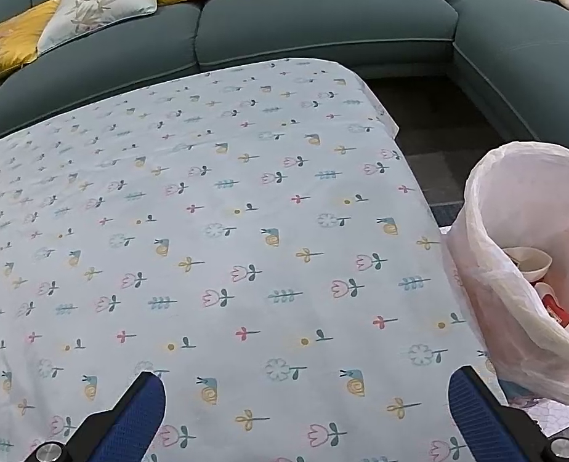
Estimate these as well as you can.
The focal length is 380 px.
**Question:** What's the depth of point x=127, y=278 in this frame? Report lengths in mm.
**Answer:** 303

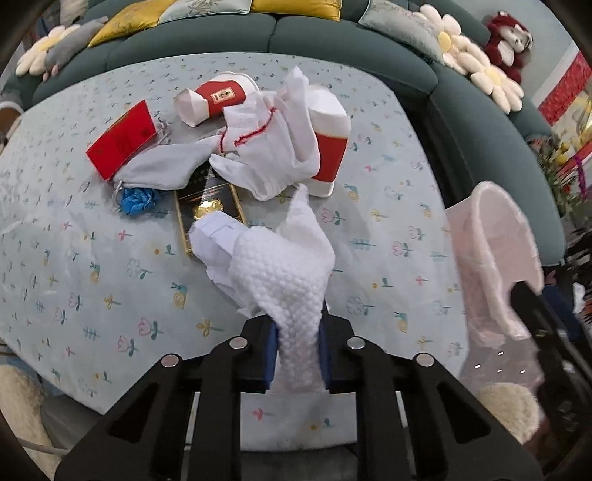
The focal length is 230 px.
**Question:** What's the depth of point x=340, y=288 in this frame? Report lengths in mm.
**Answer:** 188

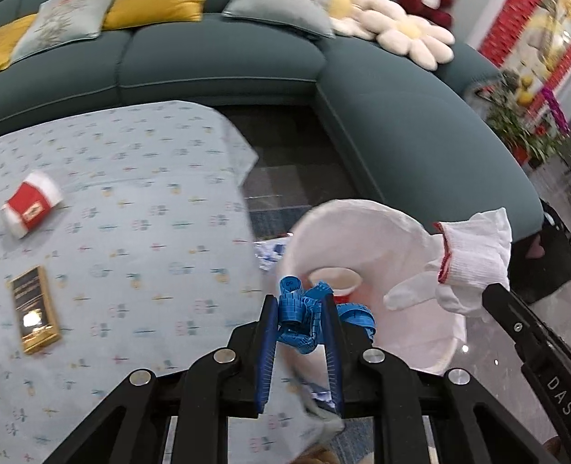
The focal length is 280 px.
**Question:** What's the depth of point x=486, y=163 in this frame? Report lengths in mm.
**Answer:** 696

